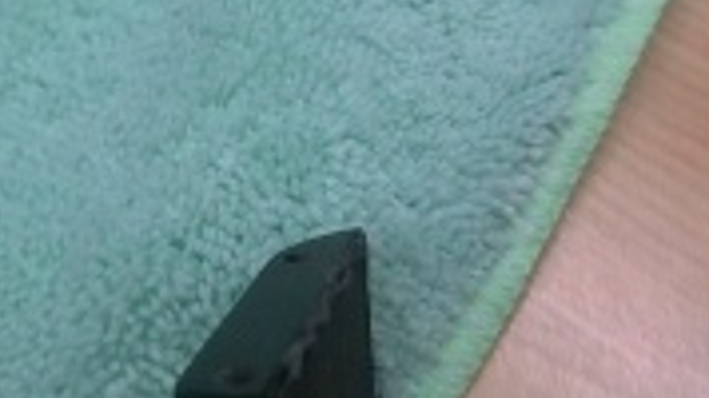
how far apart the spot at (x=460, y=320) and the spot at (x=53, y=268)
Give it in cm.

4.9

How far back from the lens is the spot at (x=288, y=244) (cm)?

10.4

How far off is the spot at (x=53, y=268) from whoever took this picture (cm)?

10.9

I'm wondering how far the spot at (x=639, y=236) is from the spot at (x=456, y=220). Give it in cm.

2.5

